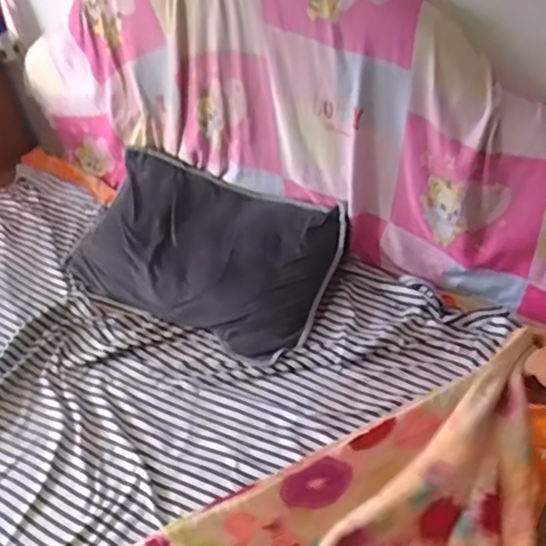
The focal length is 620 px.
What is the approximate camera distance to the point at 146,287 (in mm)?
1382

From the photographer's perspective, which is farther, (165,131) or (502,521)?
(165,131)

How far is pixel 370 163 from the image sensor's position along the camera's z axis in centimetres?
120.0

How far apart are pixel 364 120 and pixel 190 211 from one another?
1.587 ft

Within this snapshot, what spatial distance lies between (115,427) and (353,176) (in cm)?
67.6

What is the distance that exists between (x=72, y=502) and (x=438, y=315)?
763 millimetres

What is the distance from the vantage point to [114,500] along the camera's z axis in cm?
106.4

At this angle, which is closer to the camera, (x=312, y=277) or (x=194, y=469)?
(x=194, y=469)

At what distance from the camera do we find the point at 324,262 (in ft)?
4.182

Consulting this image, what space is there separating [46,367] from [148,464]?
1.151ft

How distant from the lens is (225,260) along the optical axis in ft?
4.417

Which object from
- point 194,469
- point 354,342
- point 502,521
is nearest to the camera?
point 502,521

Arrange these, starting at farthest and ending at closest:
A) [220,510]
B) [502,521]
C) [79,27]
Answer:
[79,27]
[220,510]
[502,521]

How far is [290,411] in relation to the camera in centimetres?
113.7

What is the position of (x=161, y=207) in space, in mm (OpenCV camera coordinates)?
(-254, -149, 1413)

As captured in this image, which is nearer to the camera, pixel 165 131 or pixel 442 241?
pixel 442 241

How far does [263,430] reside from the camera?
3.667 ft

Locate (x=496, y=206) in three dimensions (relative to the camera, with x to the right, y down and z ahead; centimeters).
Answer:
(39.7, -11.8, 111.2)

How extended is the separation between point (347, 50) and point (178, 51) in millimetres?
384

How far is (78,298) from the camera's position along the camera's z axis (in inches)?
55.20

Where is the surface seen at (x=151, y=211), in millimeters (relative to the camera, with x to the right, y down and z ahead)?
(-272, -138, 1393)

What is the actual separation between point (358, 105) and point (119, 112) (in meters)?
0.636

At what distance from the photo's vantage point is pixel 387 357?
118.3 centimetres
